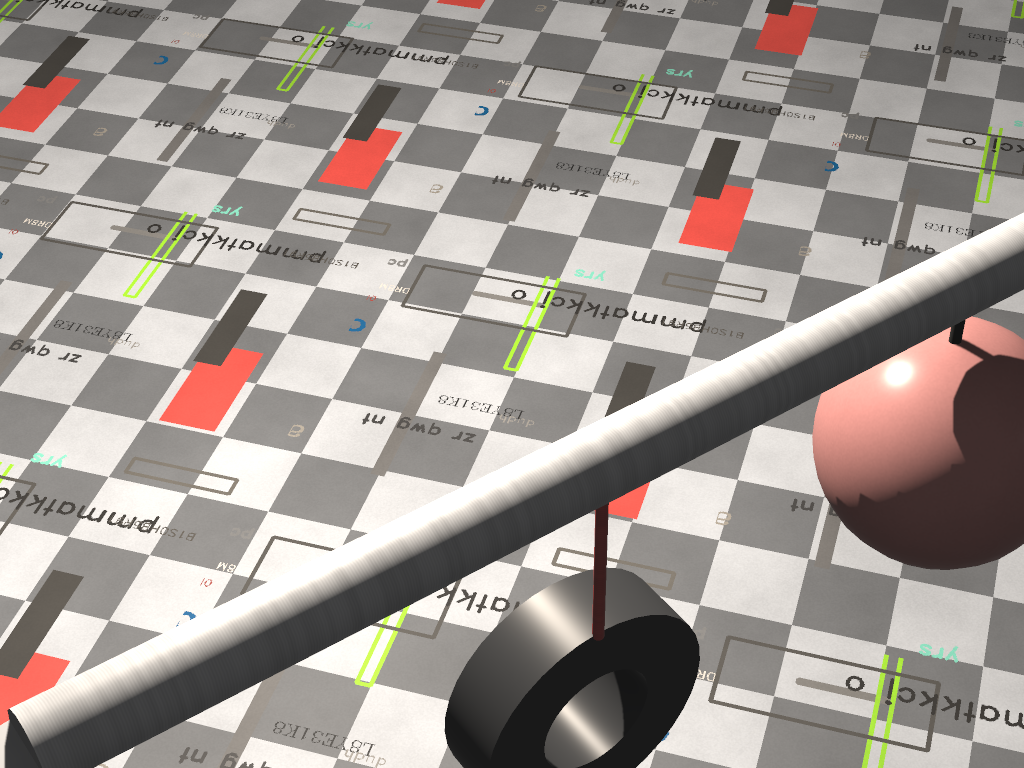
Depth of the ball located at (930, 450) from the viewer? Reply in plain English.
Answer:
I'd say 0.444 m.
Can you tell if pixel (579, 687) is closer to the camera than pixel (250, 336)?
Answer:
yep
Estimate the camera's range to pixel (557, 732). Reply in plain English.
Answer:
Close to 0.471 m.
what is distance between pixel (250, 336) and the ball located at (930, 450)
Reply in plain English.
Answer:
I get 0.408 m.
